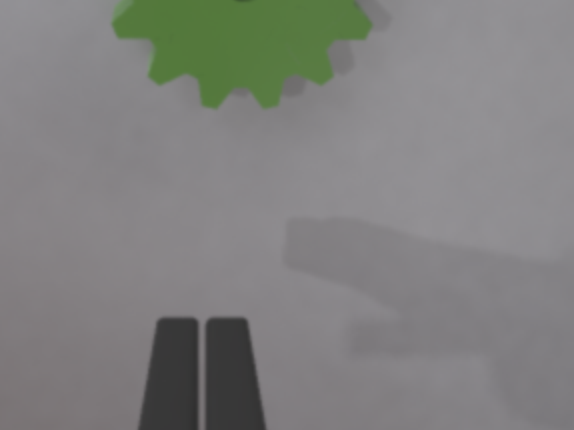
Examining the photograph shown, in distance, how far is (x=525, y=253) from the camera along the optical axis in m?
0.185

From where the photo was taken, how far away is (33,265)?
17.0cm

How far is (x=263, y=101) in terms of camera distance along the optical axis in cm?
14.2

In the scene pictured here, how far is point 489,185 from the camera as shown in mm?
173

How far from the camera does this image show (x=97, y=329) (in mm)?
183

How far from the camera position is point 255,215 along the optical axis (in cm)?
16.9

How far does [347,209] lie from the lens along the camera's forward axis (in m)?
0.171

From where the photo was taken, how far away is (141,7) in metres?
0.128

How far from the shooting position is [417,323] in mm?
195

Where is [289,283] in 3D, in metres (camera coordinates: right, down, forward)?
(0.000, 0.017, 0.182)
